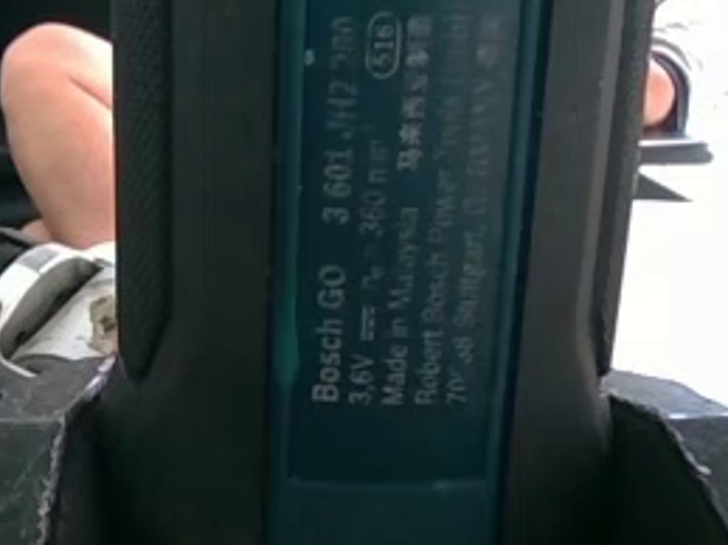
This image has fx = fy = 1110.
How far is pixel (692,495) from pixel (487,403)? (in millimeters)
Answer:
Estimated: 14 mm.
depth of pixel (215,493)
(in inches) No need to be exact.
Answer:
3 in, roughly.
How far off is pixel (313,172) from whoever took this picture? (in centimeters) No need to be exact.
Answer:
7 cm from the camera.
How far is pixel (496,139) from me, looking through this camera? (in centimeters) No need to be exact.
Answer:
Maybe 7 cm.
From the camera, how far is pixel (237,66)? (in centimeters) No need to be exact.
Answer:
6 cm.
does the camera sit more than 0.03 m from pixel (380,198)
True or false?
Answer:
True
